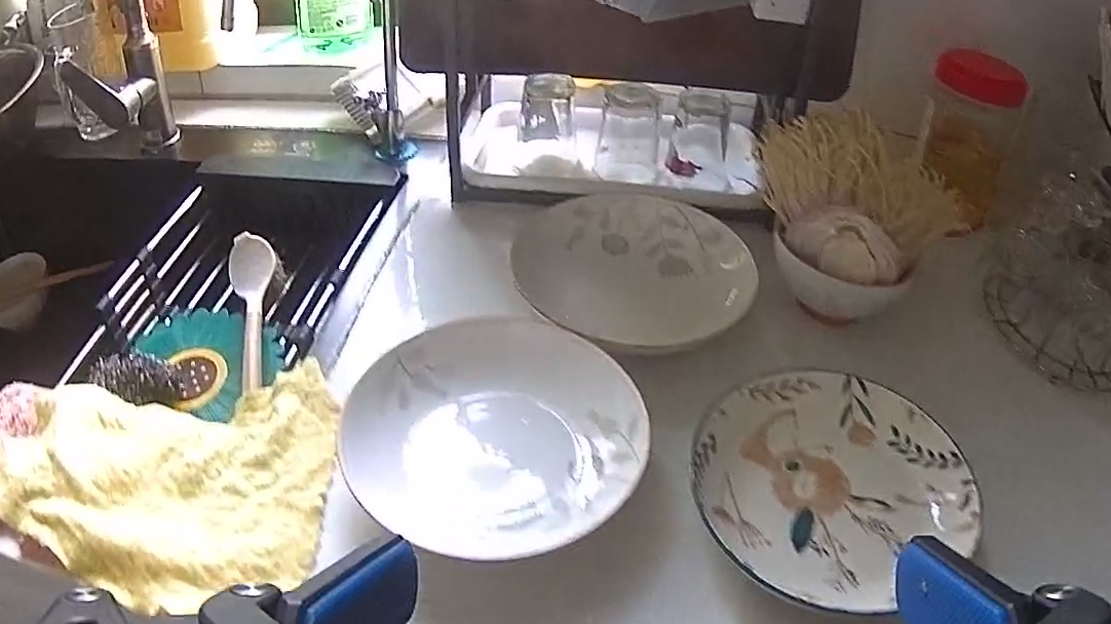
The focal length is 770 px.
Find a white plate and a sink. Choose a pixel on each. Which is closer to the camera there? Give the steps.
White plate: pixel (497, 435), depth ≈ 47.8 cm
Sink: pixel (148, 245), depth ≈ 59.4 cm
Comparison: 47.8 < 59.4
Closer to the camera: white plate
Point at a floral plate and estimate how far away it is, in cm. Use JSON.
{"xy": [836, 486], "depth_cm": 47.4}
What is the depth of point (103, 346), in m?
0.539
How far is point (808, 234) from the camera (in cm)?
53.7
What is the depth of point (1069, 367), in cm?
59.4
